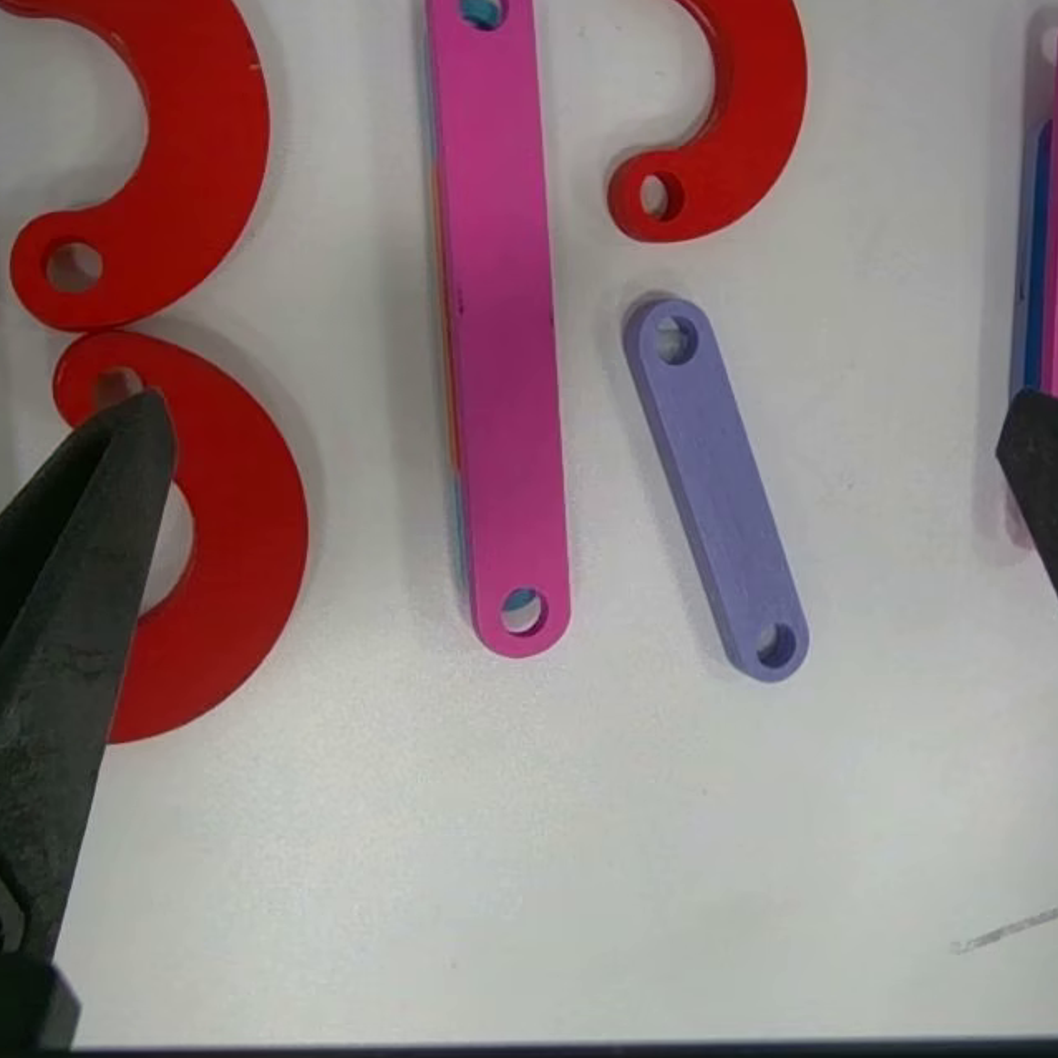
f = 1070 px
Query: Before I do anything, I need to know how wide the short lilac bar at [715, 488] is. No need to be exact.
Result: 2 centimeters
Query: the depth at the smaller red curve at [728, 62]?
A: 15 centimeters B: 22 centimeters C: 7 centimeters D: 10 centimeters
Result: B
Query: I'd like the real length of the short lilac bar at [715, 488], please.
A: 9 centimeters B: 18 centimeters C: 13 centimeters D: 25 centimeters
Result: A
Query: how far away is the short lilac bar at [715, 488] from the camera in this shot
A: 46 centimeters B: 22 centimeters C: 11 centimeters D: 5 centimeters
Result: B
